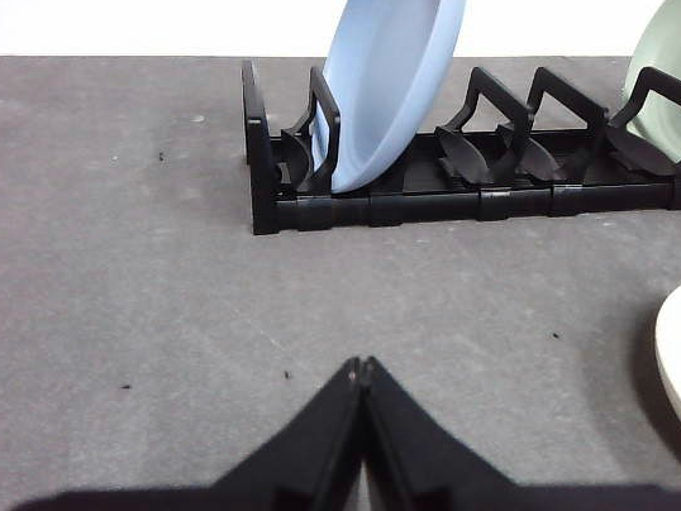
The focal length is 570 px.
Tell me the distance from the viewpoint to point [532, 434].
approximately 257 mm
Find the real distance, not the image one, between point [496, 391] and point [479, 53].
approximately 603 mm
Depth comparison between point [496, 391] and point [479, 53]: which is farther?
point [479, 53]
What distance is point [647, 128] from the camera at?
approximately 502 mm
Answer this for the image: point [490, 20] closer to the camera than point [395, 22]? True or false?
false
